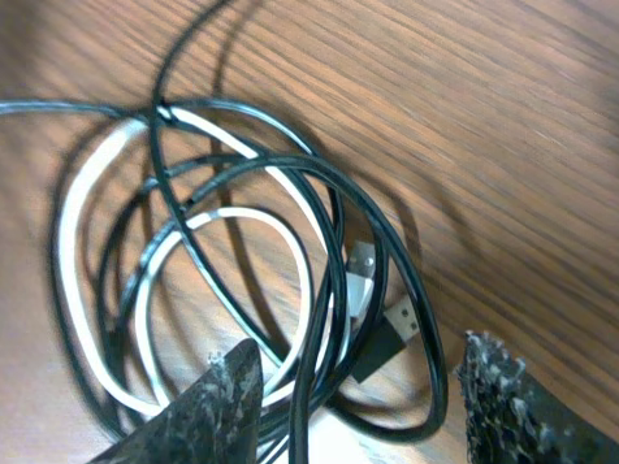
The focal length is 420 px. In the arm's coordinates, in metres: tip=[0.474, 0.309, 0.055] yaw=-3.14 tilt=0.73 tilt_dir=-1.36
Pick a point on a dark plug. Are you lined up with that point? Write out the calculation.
Dark plug: at (392, 330)
Spot straight below the gripper: (384, 375)
Offset right in the picture: about 0.003 m
Offset up in the picture: about 0.015 m
Picture right, in the arm's axes = (cos(yaw), sin(yaw)) = (cos(-3.14), sin(-3.14)) = (-1.000, -0.002)
Picture up, in the arm's axes = (-sin(yaw), cos(yaw)) = (0.002, -1.000)
Move = offset right * picture right + offset up * picture up = 0.003 * (-1.000, -0.002) + 0.015 * (0.002, -1.000) = (-0.003, -0.015) m
New position = tip + move = (0.474, 0.309) + (-0.003, -0.015) = (0.471, 0.294) m
Length of the move = sqrt((-0.003)^2 + (-0.015)^2) = 0.015 m
Lined up (within 0.02 m)? 0.015 < 0.02, so yes
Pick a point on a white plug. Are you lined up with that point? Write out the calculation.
White plug: at (359, 278)
Spot straight below the gripper: (384, 375)
Offset right in the picture: about -0.009 m
Offset up in the picture: about 0.034 m
Picture right, in the arm's axes = (cos(yaw), sin(yaw)) = (cos(-3.14), sin(-3.14)) = (-1.000, -0.002)
Picture up, in the arm's axes = (-sin(yaw), cos(yaw)) = (0.002, -1.000)
Move = offset right * picture right + offset up * picture up = -0.009 * (-1.000, -0.002) + 0.034 * (0.002, -1.000) = (0.009, -0.034) m
New position = tip + move = (0.474, 0.309) + (0.009, -0.034) = (0.483, 0.275) m
Length of the move = sqrt(0.009^2 + (-0.034)^2) = 0.035 m
Lined up (within 0.02 m)? 0.035 >= 0.02, so no
